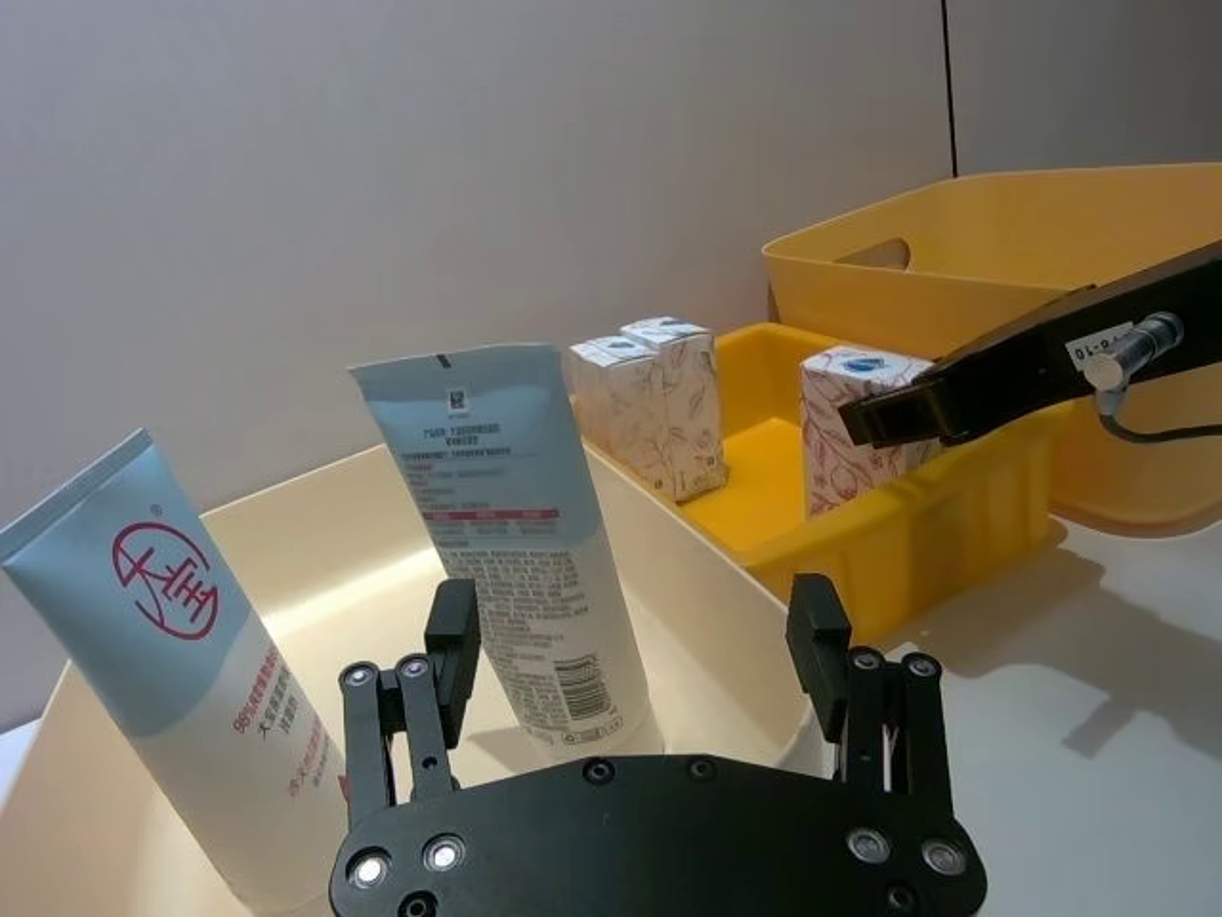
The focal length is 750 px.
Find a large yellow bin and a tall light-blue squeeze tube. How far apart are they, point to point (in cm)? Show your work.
Large yellow bin: at (884, 281), depth: about 40.0 cm
Tall light-blue squeeze tube: at (111, 558), depth: about 20.1 cm
Offset across the image: about 30.8 cm
Depth offset = 40.0 - 20.1 = 19.9 cm
Total distance = sqrt(offset across the image^2 + depth offset^2) = sqrt(30.8^2 + 19.9^2) = 36.7 cm
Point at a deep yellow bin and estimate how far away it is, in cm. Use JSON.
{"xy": [936, 530], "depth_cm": 30.8}
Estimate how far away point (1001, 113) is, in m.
0.571
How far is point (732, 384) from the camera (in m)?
0.517
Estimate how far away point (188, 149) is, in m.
0.384
